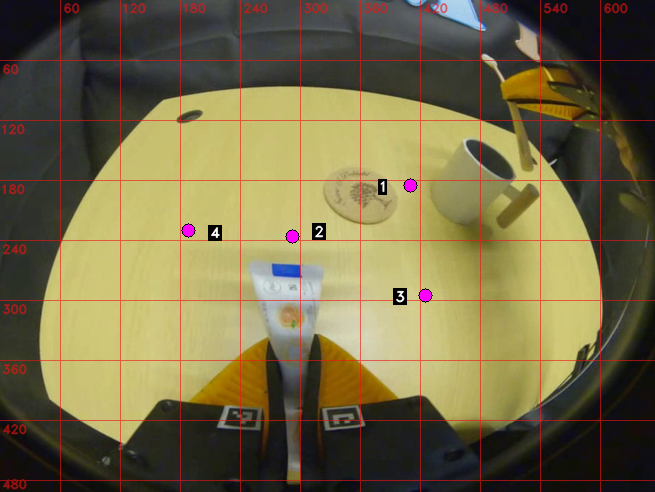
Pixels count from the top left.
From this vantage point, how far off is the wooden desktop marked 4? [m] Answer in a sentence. The distance from the camera to the wooden desktop marked 4 is 0.252 m.
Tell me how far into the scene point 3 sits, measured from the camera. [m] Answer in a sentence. Measured from the camera, point 3 is 0.258 m away.
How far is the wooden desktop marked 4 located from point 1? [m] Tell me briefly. Straight-line distance, the wooden desktop marked 4 to point 1: 0.317 m.
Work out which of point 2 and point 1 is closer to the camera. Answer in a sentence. Between point 2 and point 1, the one closer to the camera is point 2.
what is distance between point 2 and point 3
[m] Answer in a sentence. Taking depth into account, point 2 and point 3 are 0.175 m apart.
